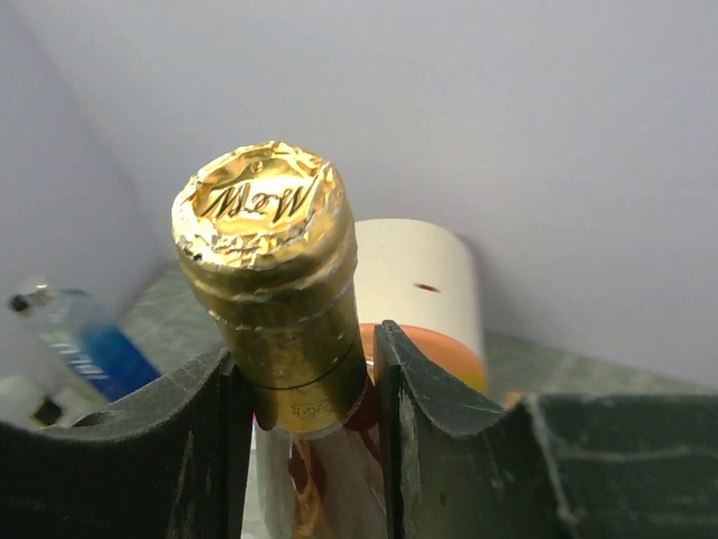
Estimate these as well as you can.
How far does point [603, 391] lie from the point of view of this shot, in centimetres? 66.5 cm.
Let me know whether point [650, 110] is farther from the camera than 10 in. Yes.
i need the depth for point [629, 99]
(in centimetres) 44.2 cm.
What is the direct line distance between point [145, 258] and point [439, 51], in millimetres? 749 mm.
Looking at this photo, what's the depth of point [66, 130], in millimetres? 786 mm.
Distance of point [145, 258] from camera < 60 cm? No.
